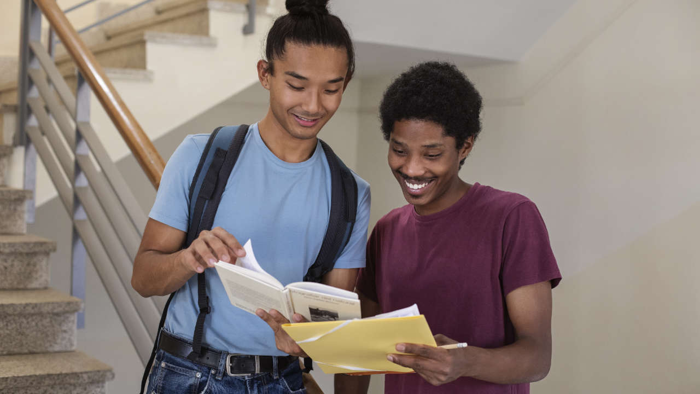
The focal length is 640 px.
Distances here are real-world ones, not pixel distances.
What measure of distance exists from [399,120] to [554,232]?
227 cm

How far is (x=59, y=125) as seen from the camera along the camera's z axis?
2512 mm

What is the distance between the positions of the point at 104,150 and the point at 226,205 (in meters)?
1.16

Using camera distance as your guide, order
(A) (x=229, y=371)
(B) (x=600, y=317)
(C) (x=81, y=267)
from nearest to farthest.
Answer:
(A) (x=229, y=371), (C) (x=81, y=267), (B) (x=600, y=317)

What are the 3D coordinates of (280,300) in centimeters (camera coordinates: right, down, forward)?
(-11, 16, 99)

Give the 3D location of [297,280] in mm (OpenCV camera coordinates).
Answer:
(-105, 166, 1276)

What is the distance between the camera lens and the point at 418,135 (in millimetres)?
1265

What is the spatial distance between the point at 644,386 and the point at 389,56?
2.01m

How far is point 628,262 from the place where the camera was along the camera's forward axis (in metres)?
2.92

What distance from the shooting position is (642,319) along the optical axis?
112 inches

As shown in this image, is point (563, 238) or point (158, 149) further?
point (158, 149)

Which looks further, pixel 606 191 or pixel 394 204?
pixel 394 204

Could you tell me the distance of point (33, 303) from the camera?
2.24 m

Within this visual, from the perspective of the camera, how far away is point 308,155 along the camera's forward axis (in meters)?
1.31

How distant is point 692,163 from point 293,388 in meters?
2.07

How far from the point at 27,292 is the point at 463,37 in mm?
2290

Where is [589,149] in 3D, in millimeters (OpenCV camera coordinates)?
(1160, -232, 3104)

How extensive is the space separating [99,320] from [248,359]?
325 cm

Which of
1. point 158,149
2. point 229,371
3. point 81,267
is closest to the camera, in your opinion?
point 229,371

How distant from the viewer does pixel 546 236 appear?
119 centimetres

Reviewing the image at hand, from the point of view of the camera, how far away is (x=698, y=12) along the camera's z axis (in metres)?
2.59

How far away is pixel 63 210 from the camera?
4.02m

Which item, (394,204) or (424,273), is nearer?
(424,273)
